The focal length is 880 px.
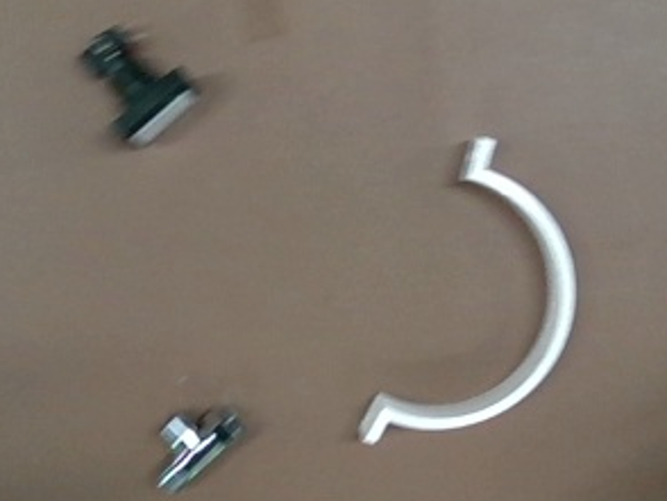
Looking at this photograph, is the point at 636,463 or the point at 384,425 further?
the point at 636,463

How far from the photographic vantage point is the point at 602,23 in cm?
53.3

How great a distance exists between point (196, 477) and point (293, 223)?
16.7 cm

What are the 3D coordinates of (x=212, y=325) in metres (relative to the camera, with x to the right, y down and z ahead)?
(-0.073, 0.045, 0.530)

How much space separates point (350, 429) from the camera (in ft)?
1.78

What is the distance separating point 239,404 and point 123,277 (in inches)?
4.09

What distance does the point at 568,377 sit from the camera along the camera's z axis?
55.0 cm

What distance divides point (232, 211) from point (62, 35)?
14.1 centimetres

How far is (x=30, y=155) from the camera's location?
1.685 ft

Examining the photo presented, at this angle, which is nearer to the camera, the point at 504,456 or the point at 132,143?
the point at 132,143

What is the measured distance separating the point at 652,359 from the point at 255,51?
31.1 cm

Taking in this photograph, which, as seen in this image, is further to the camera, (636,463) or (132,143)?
(636,463)

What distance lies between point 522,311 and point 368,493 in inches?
5.84

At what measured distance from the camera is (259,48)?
519mm

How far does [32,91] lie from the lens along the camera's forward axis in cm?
51.1

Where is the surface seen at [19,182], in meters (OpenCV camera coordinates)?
(-0.184, -0.040, 0.514)

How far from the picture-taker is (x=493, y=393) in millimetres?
541

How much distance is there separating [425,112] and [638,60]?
0.441 feet

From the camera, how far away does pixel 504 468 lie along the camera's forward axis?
21.72 inches

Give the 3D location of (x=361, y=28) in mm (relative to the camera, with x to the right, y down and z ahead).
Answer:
(17, -131, 522)

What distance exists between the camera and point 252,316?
1.743 ft
